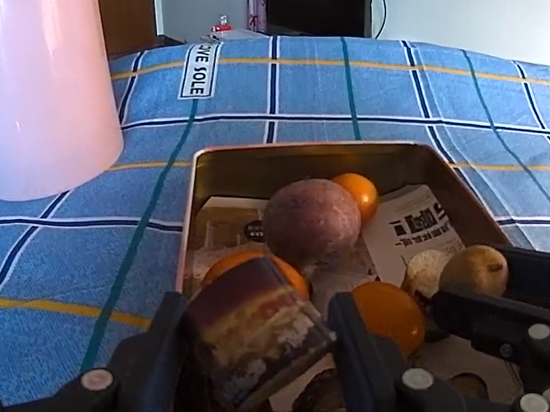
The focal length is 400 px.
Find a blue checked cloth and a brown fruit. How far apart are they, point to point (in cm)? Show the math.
Blue checked cloth: at (22, 293), depth ≈ 19.2 cm
Brown fruit: at (310, 222), depth ≈ 18.5 cm
Offset in the image plane ≈ 16.0 cm
Depth offset = 19.2 - 18.5 = 0.7 cm
Straight-line distance = sqrt(offset in the image plane^2 + depth offset^2) = sqrt(16.0^2 + 0.7^2) = 16.0 cm
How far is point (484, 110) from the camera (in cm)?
38.0
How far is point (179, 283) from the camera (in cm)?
14.5
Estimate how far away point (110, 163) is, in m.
0.319
